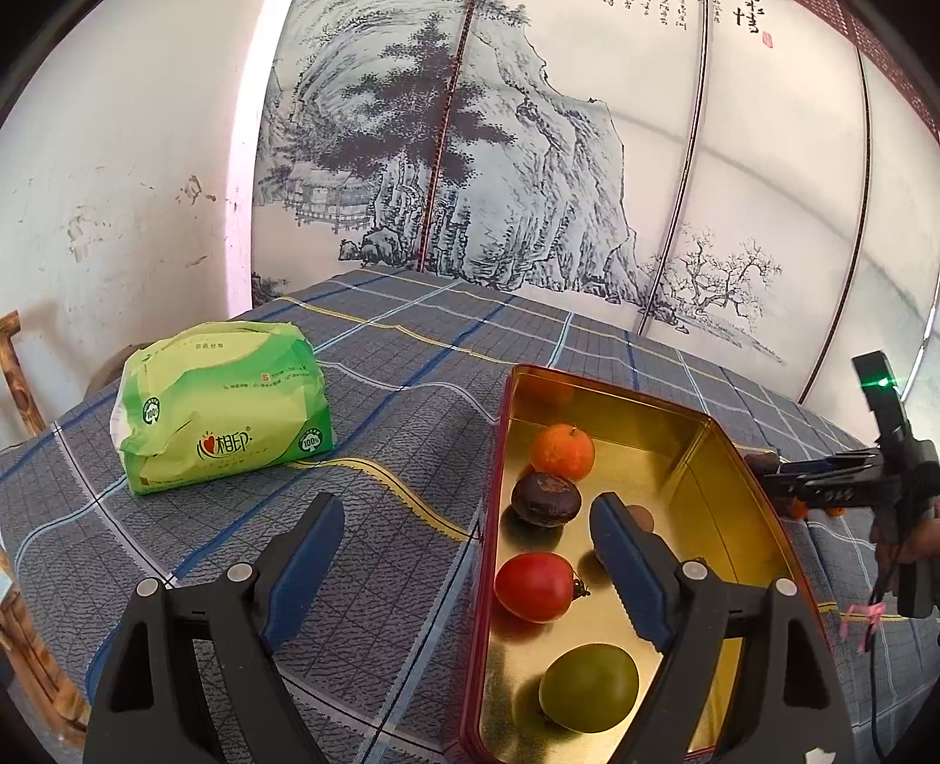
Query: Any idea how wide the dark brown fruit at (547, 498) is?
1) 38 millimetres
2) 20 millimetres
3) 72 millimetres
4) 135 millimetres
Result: 1
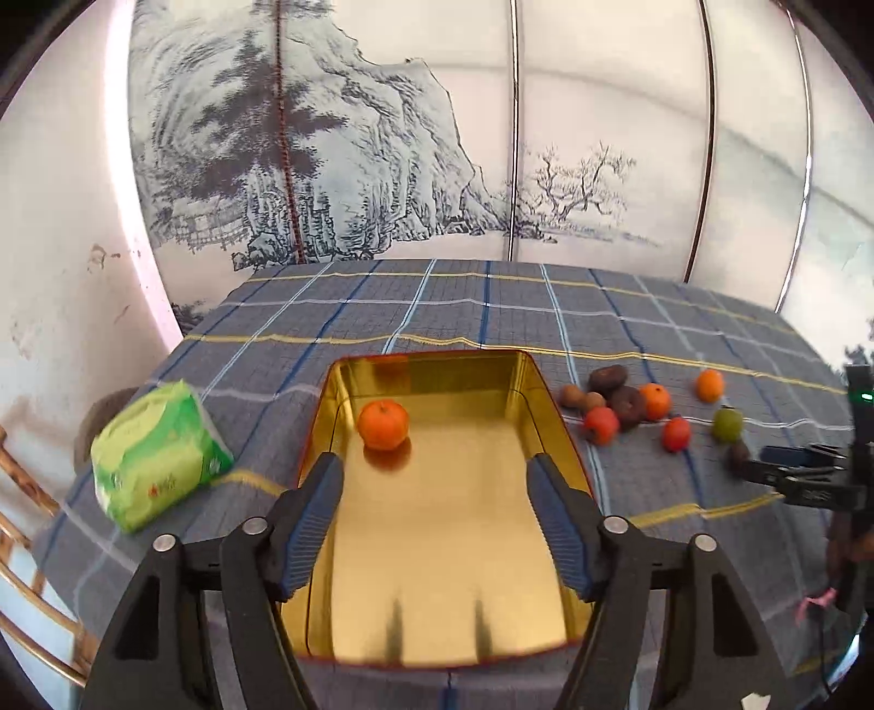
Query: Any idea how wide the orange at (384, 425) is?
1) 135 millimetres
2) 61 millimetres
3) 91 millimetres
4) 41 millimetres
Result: 4
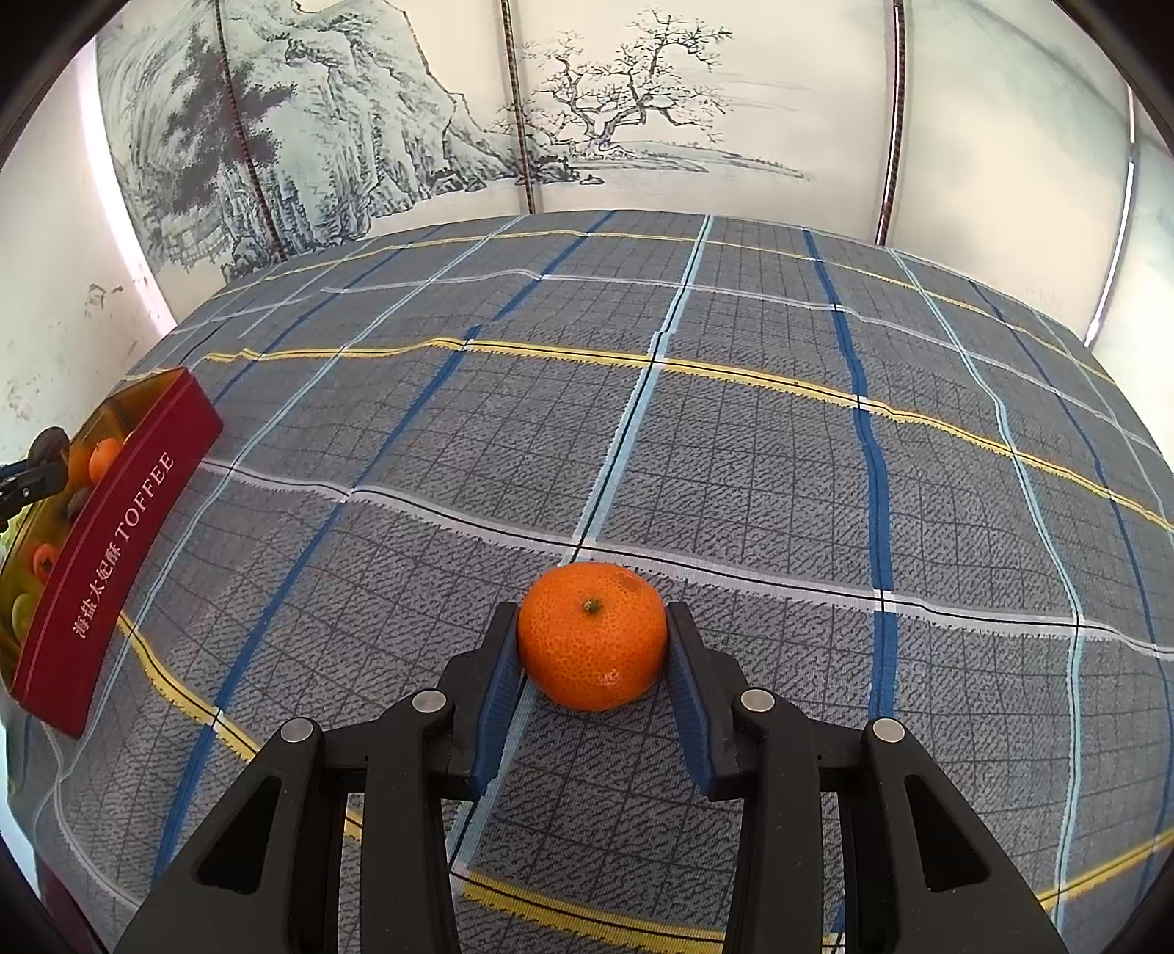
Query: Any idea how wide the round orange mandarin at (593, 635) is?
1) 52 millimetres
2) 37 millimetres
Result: 2
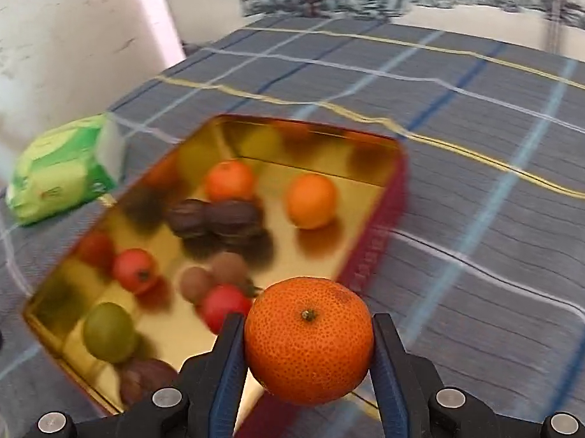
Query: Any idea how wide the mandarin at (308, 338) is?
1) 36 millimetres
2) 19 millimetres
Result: 1
